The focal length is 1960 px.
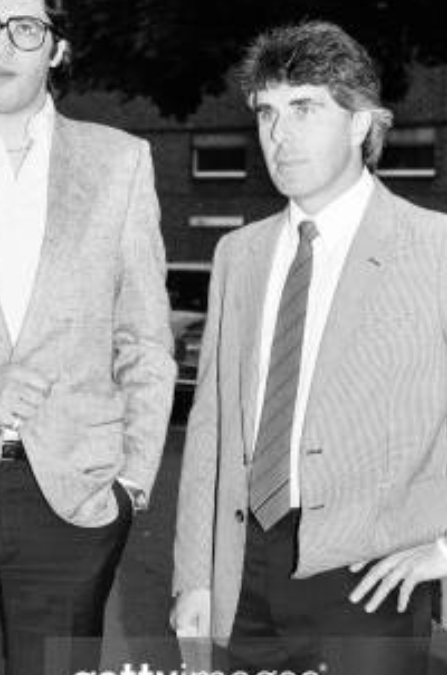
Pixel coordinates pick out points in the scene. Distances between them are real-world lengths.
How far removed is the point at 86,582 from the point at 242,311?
1.96ft

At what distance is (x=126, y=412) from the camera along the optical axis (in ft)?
12.5

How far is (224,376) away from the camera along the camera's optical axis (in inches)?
148

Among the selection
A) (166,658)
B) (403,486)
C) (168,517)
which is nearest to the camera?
(403,486)

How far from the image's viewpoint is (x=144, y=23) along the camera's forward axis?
19295 mm

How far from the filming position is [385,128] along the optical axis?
3.62m

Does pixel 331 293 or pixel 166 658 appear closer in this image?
pixel 331 293

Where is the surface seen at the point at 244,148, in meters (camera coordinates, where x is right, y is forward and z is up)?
(0.37, 34.79, 3.31)

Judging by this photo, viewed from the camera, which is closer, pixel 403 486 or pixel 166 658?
pixel 403 486

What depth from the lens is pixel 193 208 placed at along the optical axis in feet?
116

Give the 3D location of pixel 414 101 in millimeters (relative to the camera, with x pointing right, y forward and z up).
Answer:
(3187, 33217, 3926)

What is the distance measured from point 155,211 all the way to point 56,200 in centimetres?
21

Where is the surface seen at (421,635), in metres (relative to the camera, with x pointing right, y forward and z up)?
(0.36, 3.57, -0.55)

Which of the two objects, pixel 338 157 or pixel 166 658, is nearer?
pixel 338 157

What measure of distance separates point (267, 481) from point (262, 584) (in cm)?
19

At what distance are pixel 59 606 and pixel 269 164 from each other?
0.92m

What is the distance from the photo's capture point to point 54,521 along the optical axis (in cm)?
369

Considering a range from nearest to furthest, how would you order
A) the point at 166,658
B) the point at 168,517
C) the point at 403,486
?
the point at 403,486
the point at 166,658
the point at 168,517

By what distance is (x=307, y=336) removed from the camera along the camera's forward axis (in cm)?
358

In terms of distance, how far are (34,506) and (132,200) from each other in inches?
24.8

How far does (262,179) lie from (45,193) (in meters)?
30.9

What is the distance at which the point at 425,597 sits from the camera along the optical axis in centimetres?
358

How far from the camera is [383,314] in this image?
3517 mm
